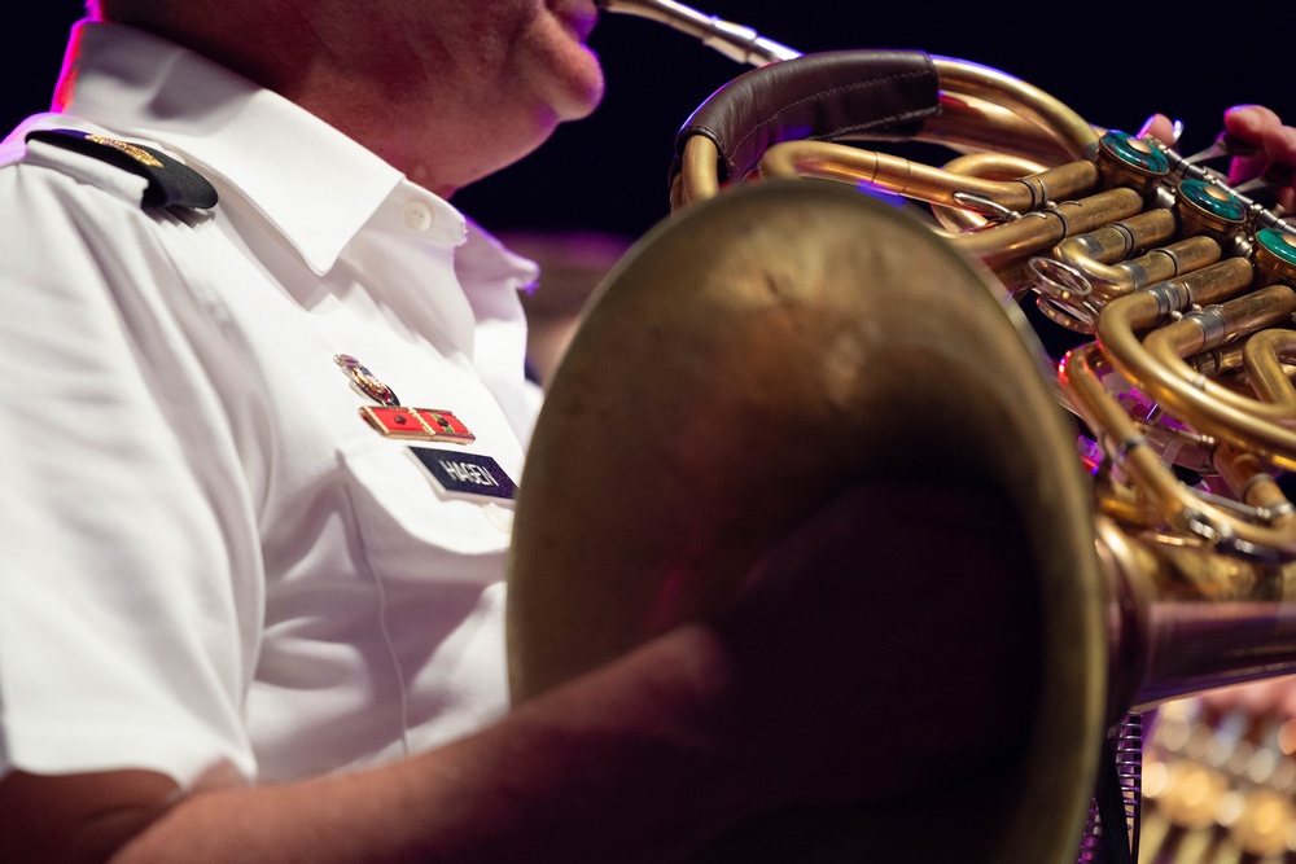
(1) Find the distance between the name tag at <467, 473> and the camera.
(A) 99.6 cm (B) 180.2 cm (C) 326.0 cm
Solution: (A)
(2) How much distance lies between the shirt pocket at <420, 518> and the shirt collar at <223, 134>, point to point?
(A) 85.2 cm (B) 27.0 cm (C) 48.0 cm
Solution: (B)
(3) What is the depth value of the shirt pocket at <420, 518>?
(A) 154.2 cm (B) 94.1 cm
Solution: (B)
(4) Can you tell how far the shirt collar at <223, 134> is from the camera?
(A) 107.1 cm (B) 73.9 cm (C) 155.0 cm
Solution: (A)
